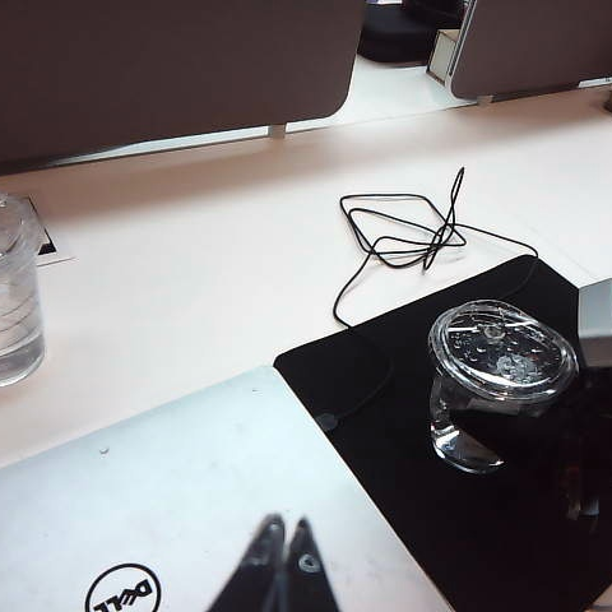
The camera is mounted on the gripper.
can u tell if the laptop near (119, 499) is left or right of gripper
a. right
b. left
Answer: b
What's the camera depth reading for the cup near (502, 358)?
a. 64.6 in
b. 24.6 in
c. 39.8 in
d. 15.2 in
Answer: d
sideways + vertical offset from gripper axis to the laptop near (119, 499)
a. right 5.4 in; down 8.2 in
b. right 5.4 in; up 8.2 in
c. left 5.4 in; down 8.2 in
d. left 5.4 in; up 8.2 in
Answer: c
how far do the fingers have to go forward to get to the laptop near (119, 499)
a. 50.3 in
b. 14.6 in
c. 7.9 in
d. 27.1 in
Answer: c
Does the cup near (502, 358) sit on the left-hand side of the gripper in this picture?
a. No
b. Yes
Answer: a
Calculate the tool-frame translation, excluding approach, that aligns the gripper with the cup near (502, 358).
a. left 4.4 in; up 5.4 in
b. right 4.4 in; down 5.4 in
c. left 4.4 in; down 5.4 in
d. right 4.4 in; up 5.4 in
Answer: b
